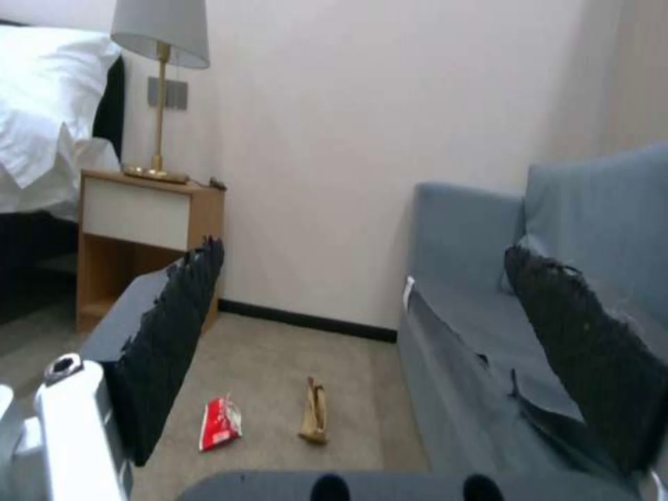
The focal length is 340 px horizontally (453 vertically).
Q: The spot at (x=79, y=92) is how far from the camera? (Unit: metres) A rough figure will do.
A: 1.3m
Q: Is the spot at (x=40, y=363) less than 1.7m away from where the picture was taken?
A: yes
Q: Work out which of the spot at (x=287, y=351) and the spot at (x=405, y=257) is closer to the camera.
A: the spot at (x=287, y=351)
Q: In terms of distance to the camera, which is greater: the spot at (x=53, y=107) or the spot at (x=131, y=245)?
A: the spot at (x=131, y=245)
Q: What depth would a depth sensor at the camera report for the spot at (x=353, y=109)? (Unit: metres) A rough figure will do.
A: 1.5m
Q: Say how far the spot at (x=40, y=363) is from the spot at (x=287, y=351). (Unit: metres) A rough figure will do.
A: 0.8m
